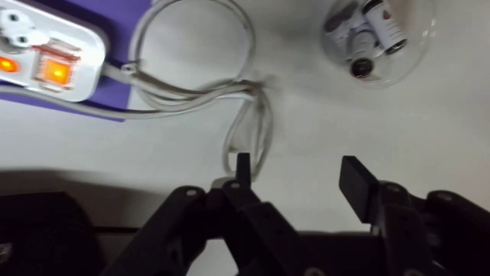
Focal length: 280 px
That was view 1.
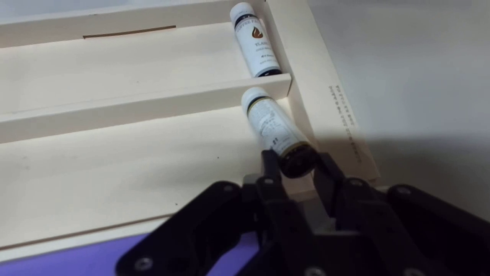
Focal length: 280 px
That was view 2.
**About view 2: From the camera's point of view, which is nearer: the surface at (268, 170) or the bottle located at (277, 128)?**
the surface at (268, 170)

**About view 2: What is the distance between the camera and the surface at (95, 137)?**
about 21.1 cm

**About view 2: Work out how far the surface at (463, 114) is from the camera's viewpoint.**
about 24.9 cm

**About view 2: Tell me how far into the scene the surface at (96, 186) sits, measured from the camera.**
about 19.7 cm

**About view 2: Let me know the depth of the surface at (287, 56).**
about 22.2 cm

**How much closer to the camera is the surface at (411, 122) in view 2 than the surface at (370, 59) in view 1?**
6.0 cm

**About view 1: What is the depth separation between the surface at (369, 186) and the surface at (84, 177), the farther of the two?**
about 23.2 cm

